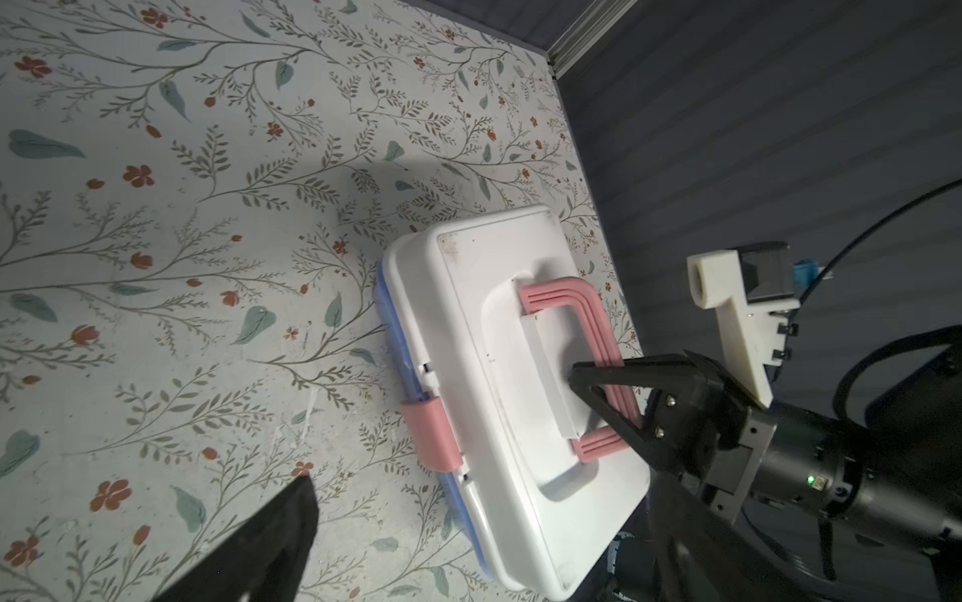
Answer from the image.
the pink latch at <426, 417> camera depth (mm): 222
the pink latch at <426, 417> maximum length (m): 0.047
